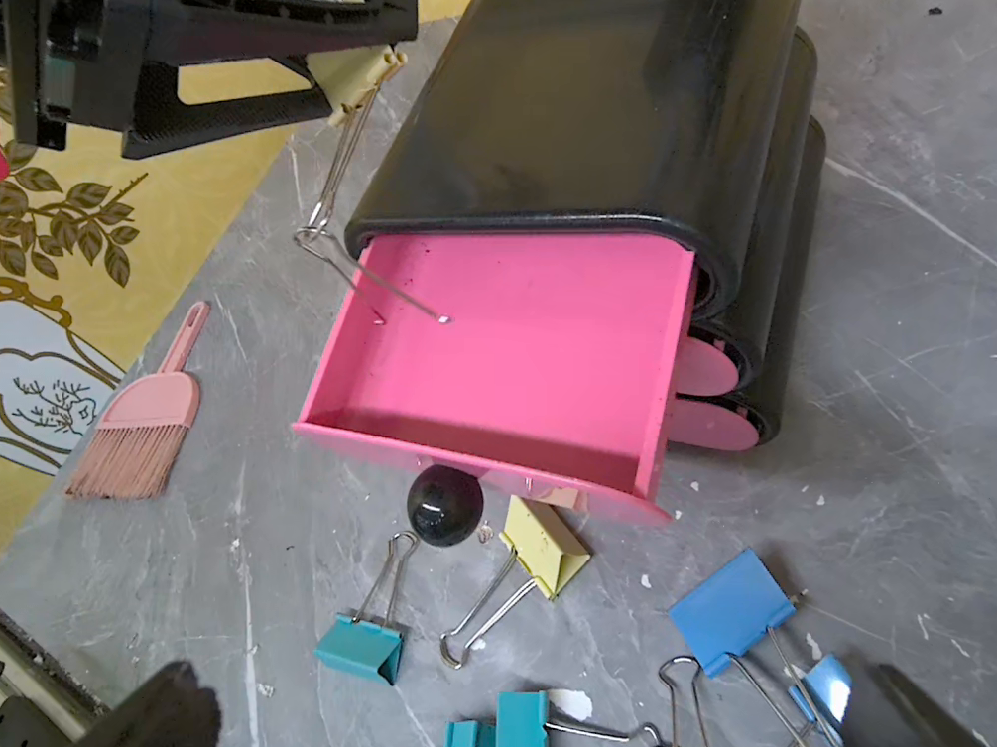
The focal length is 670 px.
Q1. Assuming the pink brush @ (x=128, y=459) and the blue clip @ (x=736, y=604) were identical in real size, which would cover more pixels, the blue clip @ (x=736, y=604) or the pink brush @ (x=128, y=459)?
A1. the blue clip

Q2. If the true camera distance of the blue clip @ (x=736, y=604) were mistakenly recorded as the distance of the pink brush @ (x=128, y=459), would the recorded value for the pink brush @ (x=128, y=459) be too high or too low?
A2. too low

Q3. A vertical line starts at the photo's centre and slides sideways. To reach a side edge without ever crossing the pink brush @ (x=128, y=459), which way should it slide, right or left?
A3. right

Q4. Which way would a fan aimed from the pink brush @ (x=128, y=459) at the blue clip @ (x=736, y=604) push the air, left or right as seen by the camera?
A4. right

